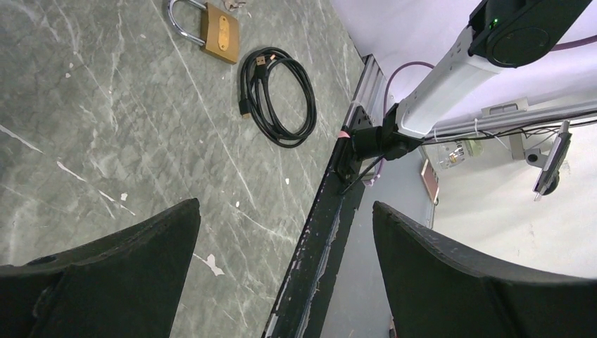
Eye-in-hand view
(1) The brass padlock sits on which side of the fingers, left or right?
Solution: left
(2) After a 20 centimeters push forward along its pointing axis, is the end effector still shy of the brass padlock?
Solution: Yes
